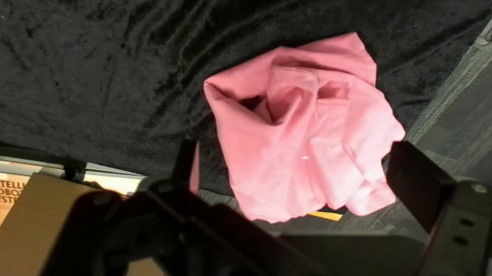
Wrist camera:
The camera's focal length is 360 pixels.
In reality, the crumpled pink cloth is 168 millimeters wide.
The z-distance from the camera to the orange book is 877 millimeters.
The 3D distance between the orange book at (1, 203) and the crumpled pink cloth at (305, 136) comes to 872 millimeters.
